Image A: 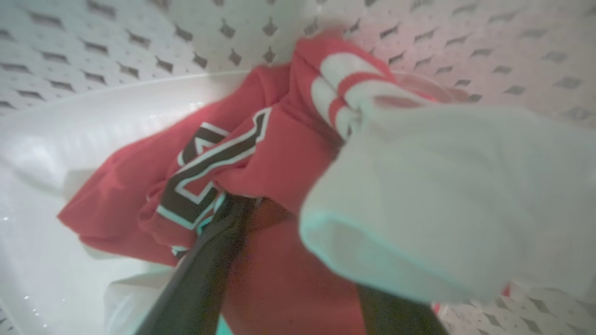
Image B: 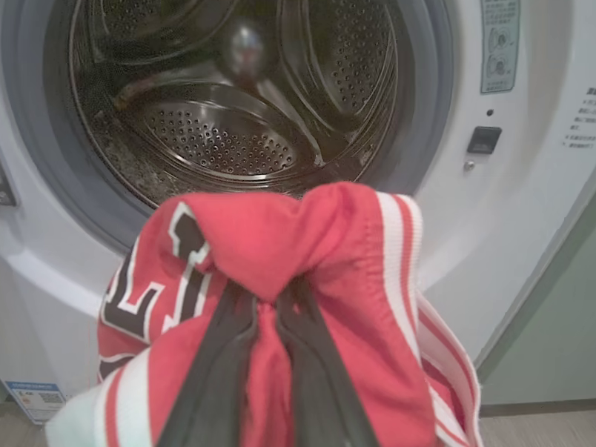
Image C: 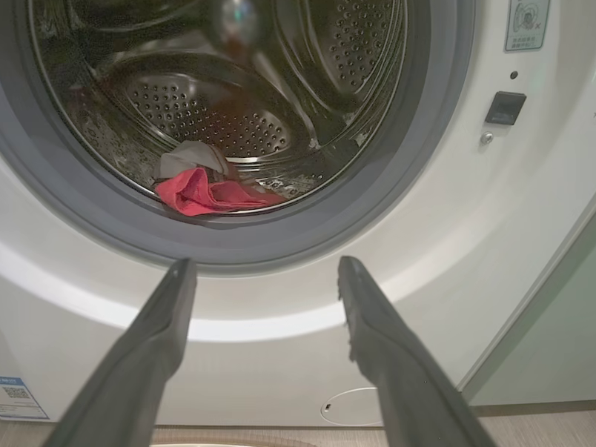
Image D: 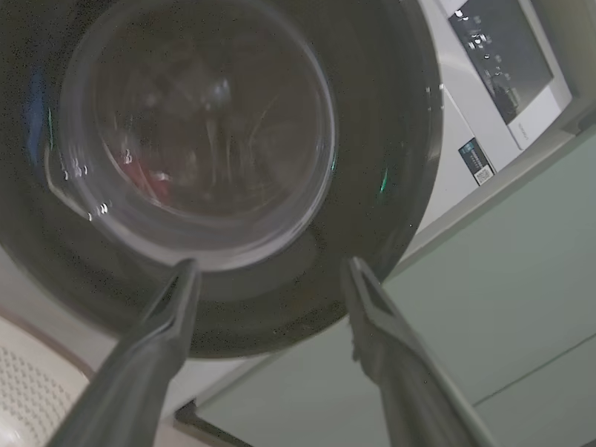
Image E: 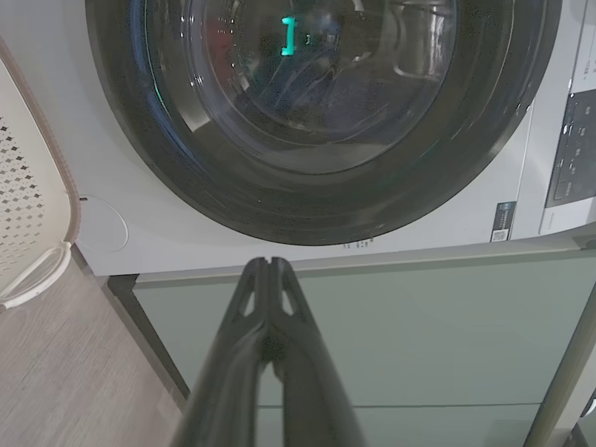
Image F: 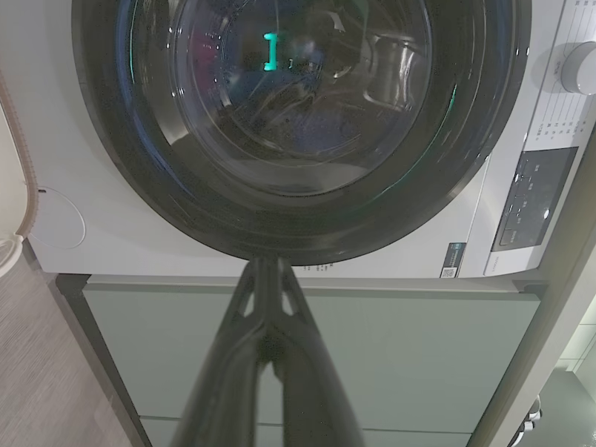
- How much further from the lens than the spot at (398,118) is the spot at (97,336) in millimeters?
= 257
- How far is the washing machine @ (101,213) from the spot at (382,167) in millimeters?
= 412
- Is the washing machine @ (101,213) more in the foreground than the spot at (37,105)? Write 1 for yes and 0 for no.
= 0
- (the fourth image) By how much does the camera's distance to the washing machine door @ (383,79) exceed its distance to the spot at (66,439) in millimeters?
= 310
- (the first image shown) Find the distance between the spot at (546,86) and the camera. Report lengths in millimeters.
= 136
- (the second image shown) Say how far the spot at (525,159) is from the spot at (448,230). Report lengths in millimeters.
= 87
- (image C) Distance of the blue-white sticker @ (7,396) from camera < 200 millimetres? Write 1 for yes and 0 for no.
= 0
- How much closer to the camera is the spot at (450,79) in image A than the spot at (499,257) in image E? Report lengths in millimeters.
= 436
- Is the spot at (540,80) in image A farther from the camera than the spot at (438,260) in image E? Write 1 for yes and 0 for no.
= 0
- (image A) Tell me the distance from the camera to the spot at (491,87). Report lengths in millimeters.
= 134
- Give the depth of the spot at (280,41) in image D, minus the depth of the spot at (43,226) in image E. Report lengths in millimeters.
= -62
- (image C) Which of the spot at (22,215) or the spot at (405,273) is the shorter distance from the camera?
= spot at (22,215)
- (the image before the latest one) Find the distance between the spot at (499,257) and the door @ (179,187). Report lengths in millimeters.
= 480
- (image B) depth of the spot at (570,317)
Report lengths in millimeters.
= 434
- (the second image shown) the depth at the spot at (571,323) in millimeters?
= 442
